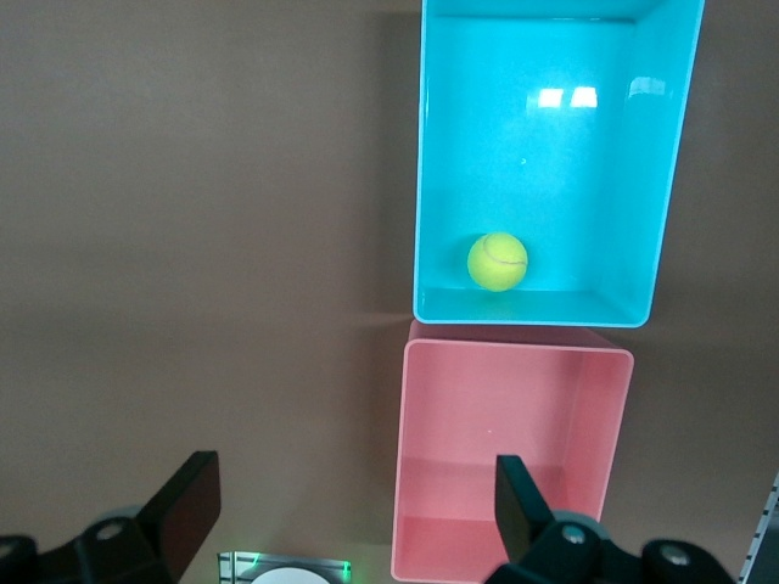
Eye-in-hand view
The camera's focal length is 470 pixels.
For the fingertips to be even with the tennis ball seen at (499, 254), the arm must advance 34.1 cm.
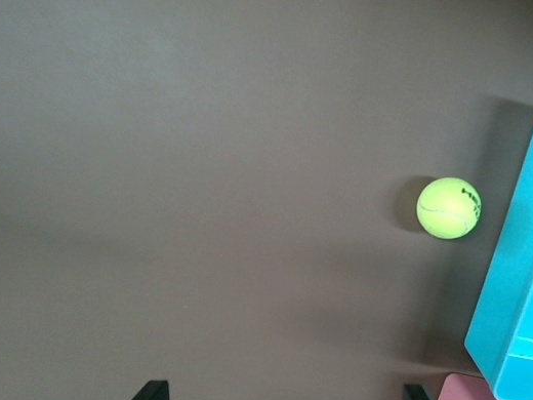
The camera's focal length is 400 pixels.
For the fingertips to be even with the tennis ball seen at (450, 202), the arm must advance 24.8 cm.
